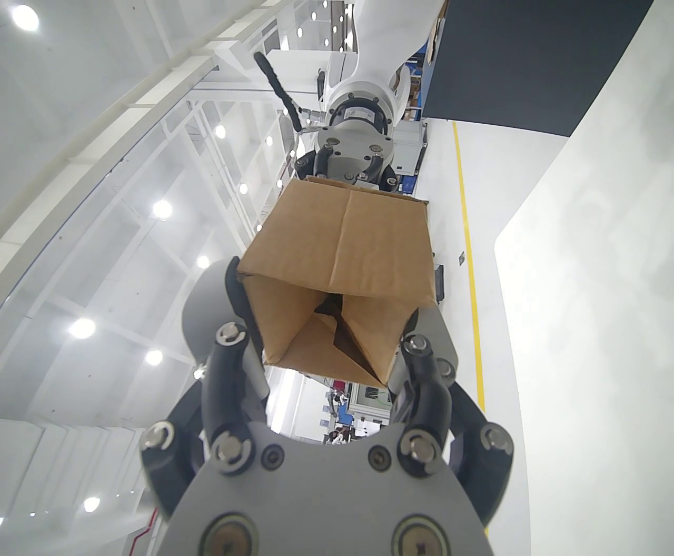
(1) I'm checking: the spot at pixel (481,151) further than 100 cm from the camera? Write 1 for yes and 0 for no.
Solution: 1
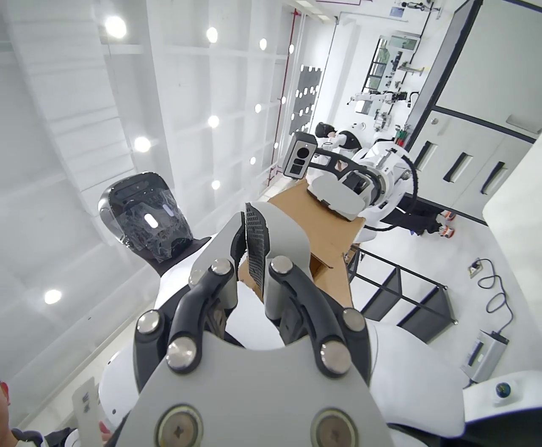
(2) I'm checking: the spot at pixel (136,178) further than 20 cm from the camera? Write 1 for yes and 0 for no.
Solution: 1
